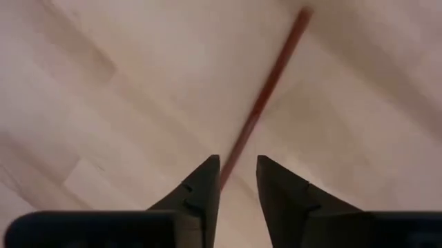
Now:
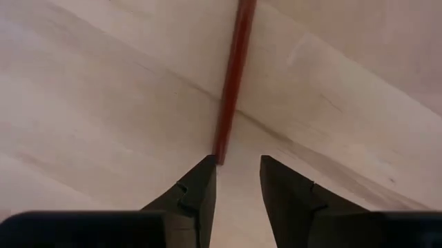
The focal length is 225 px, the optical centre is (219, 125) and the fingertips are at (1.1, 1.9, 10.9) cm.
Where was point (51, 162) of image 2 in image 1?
[114, 176]
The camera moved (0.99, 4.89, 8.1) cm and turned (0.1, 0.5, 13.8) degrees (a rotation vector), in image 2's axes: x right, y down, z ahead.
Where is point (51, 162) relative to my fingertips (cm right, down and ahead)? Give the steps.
Match in image 1: (114, 176)
Lens distortion: small
Corrected for the turn = (114, 176) rotated by (-0.1, -0.5, -13.8) degrees = (127, 201)
Parallax in x = 127 - 51 = 76 px
Pixels from centre = 127 - 219 = -92 px
Depth = (focal length * move right - pixels from centre * move ahead) / parallax = (225 * 0.99 - (-92) * 8.1) / 76 = (222.75 - (-745.2)) / 76 = 967.95 / 76 = 12.7 cm
Right of the camera = (x - centre x) * depth / focal length = (51 - 219) * 12.7 / 225 = -9.5 cm
Down from the camera = (y - centre y) * depth / focal length = (162 - 125) * 12.7 / 225 = 2.1 cm
From the fingertips = (right, down, depth) - fingertips = (-9.5, 2.1, 12.7) - (1.1, 1.9, 10.9) = (-10.6, 0.2, 1.8) cm
Between the fingers? no
